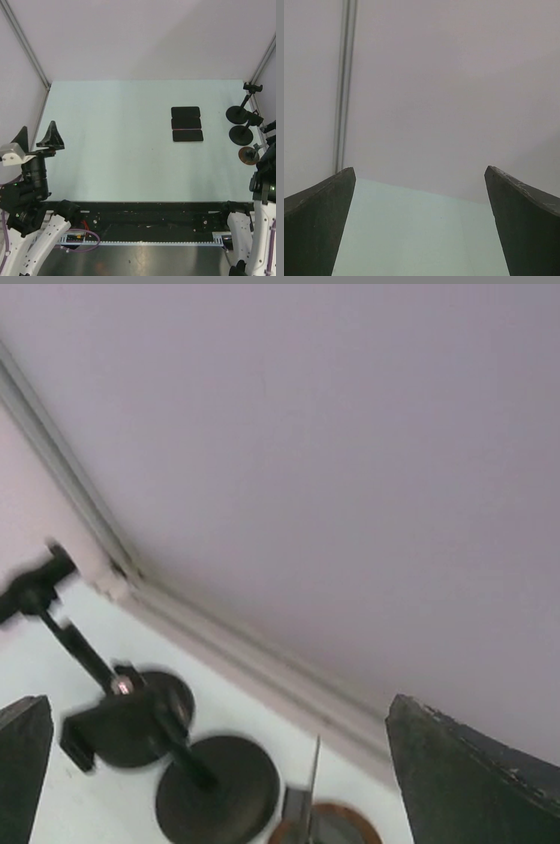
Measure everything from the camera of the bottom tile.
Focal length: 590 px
The remaining forward travel before the fingers are even with the black stands @ 216,797 is 123 millimetres.
